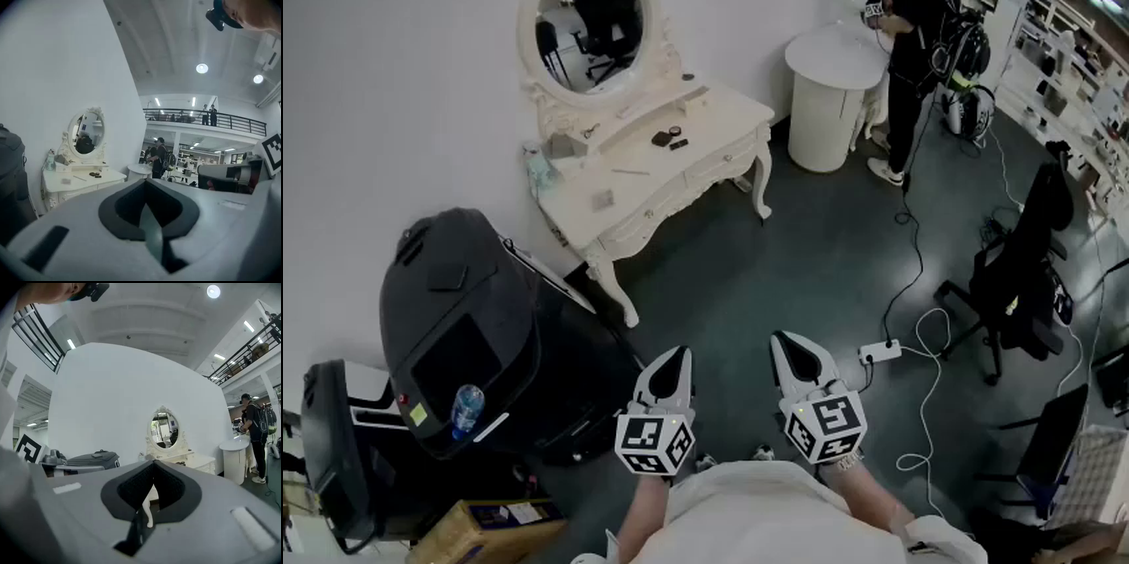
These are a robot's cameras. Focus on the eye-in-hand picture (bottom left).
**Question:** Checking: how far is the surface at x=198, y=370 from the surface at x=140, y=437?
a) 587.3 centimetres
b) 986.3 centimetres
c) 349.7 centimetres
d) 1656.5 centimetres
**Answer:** a) 587.3 centimetres

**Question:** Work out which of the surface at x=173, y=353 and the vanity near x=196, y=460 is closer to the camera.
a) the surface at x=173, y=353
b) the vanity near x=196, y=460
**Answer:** b) the vanity near x=196, y=460

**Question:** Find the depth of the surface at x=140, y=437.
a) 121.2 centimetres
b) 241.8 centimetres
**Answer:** a) 121.2 centimetres

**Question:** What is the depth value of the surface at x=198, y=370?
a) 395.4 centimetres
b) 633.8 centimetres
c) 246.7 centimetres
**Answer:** a) 395.4 centimetres

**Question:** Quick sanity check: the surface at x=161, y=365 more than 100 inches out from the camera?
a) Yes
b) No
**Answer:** b) No

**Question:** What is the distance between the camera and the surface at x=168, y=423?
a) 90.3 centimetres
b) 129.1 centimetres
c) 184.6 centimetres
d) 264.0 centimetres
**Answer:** b) 129.1 centimetres

